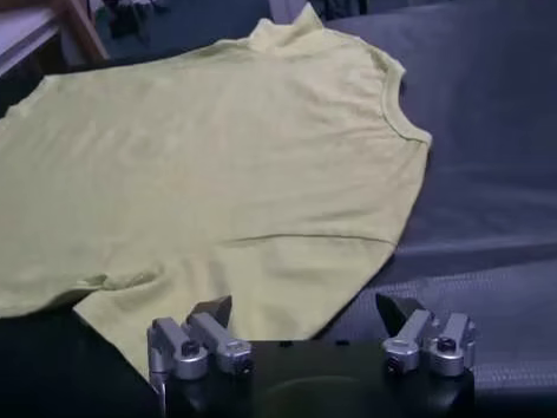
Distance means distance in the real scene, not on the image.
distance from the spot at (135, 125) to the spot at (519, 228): 42.4cm
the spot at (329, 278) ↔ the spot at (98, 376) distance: 16.9cm
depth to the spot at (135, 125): 48.2cm
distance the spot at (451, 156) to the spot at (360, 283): 15.3cm
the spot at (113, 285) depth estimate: 30.1cm
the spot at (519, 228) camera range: 27.0cm
